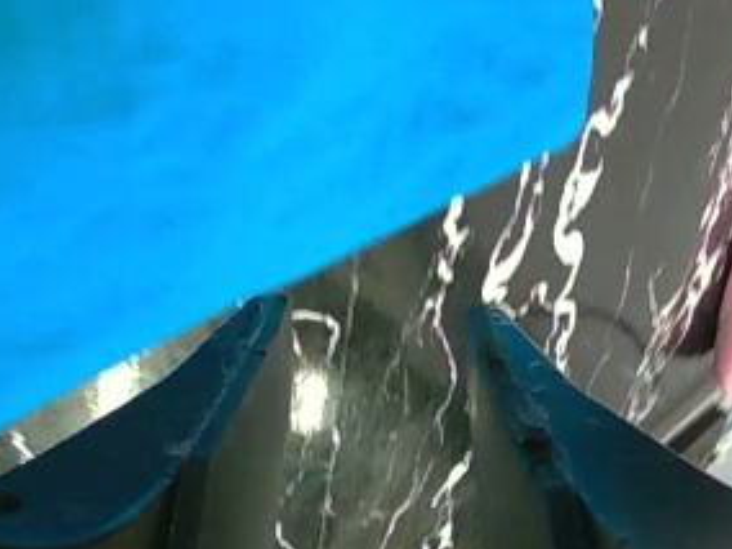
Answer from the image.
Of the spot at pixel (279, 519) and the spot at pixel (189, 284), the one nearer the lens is the spot at pixel (189, 284).
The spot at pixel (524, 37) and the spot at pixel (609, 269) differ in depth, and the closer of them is the spot at pixel (524, 37).
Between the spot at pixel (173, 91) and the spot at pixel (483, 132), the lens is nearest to the spot at pixel (173, 91).
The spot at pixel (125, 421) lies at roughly four inches from the camera.
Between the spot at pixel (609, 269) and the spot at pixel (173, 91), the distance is eleven inches.
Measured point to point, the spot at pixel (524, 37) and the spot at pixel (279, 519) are seven inches apart.
